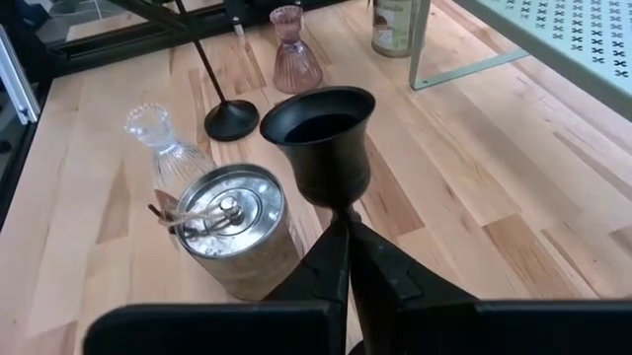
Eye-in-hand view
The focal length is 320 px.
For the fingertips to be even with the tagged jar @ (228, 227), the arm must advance 88 mm.
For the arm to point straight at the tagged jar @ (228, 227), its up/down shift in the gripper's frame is 48 mm down.
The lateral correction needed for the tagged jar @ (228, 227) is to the left.
